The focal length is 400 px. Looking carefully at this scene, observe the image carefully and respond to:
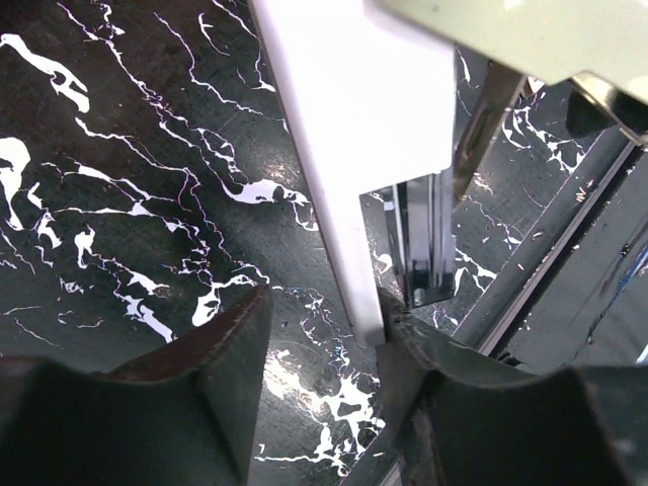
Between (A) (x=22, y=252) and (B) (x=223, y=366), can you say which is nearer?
(B) (x=223, y=366)

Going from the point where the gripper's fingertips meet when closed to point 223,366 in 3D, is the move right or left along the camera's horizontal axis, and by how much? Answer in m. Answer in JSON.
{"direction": "left", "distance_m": 0.019}

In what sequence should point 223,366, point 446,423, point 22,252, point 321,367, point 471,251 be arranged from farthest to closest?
point 471,251 → point 321,367 → point 22,252 → point 223,366 → point 446,423

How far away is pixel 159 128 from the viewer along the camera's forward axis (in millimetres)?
230

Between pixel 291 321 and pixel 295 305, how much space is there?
0.036 ft

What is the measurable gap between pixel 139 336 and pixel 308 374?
0.108 metres

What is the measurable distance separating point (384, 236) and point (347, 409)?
12.3 cm

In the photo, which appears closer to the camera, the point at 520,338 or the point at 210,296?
the point at 210,296

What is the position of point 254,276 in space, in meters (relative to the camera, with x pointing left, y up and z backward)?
(0.045, -0.019, -0.250)

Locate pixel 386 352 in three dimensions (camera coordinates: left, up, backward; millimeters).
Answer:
(-18, -32, -118)

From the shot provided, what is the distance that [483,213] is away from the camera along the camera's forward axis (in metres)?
0.297

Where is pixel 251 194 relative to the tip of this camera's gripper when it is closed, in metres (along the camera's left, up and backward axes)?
(0.044, 0.052, -0.098)

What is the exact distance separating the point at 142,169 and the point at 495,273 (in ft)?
0.845

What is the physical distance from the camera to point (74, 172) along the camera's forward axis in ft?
0.716

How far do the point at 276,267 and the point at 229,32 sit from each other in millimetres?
147

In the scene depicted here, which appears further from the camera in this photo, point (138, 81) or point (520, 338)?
point (520, 338)

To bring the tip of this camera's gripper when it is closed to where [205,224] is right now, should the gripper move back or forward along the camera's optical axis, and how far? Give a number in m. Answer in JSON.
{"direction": "forward", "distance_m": 0.091}

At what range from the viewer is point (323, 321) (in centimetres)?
26.5

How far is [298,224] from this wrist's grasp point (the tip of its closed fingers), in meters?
0.113

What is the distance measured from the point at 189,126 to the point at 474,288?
228 millimetres

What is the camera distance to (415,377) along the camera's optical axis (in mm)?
81

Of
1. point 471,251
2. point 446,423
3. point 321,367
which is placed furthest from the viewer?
point 471,251

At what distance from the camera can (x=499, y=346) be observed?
307 mm

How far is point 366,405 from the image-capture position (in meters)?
0.276

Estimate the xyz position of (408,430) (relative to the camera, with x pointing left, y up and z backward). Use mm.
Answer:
(-18, -41, -87)

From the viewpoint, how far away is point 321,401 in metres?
0.267

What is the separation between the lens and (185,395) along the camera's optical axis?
0.061 meters
